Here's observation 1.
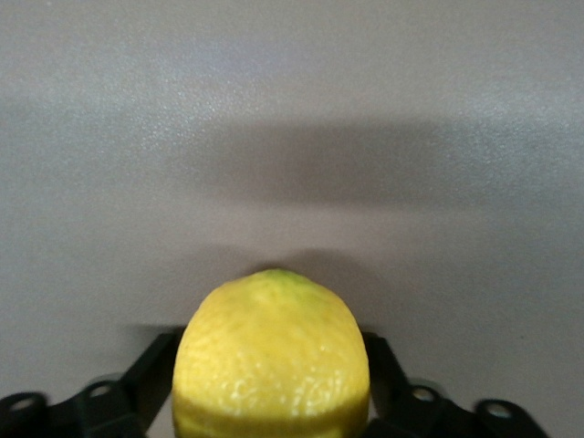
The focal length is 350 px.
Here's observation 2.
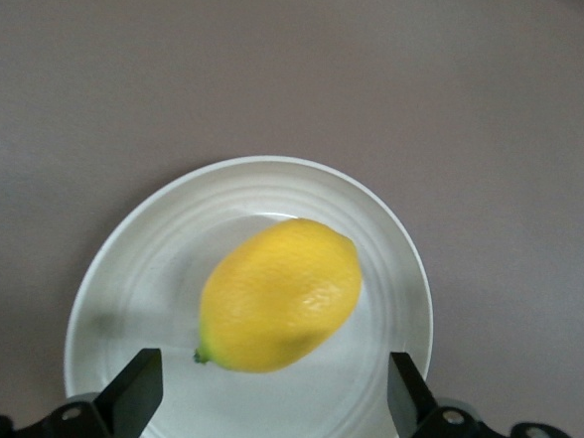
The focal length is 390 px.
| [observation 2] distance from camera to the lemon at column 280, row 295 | 15.6 centimeters. |
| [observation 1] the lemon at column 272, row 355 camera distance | 9.2 centimeters. |
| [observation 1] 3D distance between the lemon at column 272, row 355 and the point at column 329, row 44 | 10.2 centimeters. |
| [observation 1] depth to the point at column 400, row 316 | 14.4 centimeters. |
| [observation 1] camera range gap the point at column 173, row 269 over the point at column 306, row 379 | 4.8 centimeters. |
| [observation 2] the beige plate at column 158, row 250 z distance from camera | 19.0 centimeters. |
